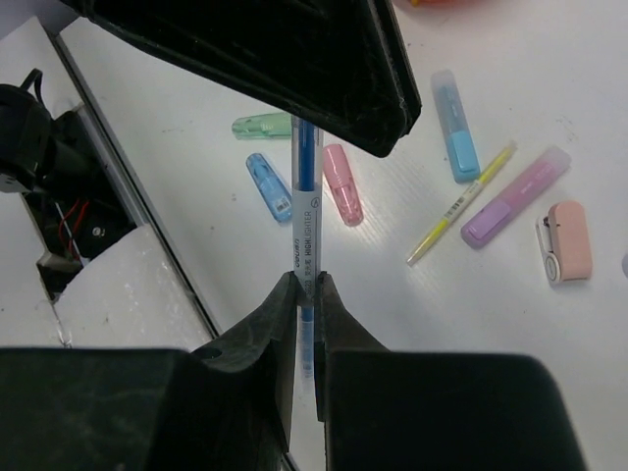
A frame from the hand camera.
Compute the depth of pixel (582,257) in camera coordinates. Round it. approximately 30 centimetres
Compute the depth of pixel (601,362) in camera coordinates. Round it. approximately 31 centimetres
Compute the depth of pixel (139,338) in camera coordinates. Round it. approximately 39 centimetres
